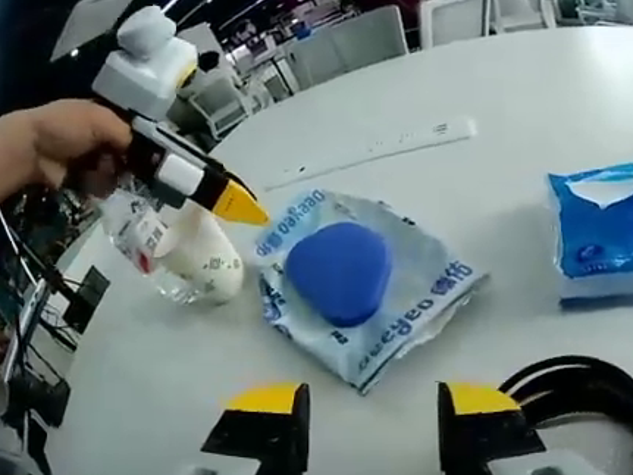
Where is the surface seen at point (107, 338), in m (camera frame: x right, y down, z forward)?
(-0.366, 0.165, 0.424)

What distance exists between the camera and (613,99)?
23.3cm

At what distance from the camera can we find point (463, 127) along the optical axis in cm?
33.6

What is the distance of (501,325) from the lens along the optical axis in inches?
6.20

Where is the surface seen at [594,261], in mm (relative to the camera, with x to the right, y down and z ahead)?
(153, 13, 122)

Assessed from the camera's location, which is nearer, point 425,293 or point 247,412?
point 247,412

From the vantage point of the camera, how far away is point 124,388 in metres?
0.31

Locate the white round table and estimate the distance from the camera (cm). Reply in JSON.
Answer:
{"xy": [576, 94], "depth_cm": 27.7}

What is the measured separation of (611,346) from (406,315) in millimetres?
130

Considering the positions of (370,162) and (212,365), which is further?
(370,162)

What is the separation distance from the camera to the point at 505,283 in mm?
175

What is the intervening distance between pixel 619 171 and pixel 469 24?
3.882ft

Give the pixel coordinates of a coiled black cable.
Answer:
(598, 403)

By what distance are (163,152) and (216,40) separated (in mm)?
4675

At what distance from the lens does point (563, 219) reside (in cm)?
13.6

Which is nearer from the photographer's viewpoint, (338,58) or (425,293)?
(425,293)

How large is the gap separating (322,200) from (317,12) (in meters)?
3.59

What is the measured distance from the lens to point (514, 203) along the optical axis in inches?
8.48

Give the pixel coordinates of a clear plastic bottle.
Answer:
(172, 249)

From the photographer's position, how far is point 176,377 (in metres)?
0.27
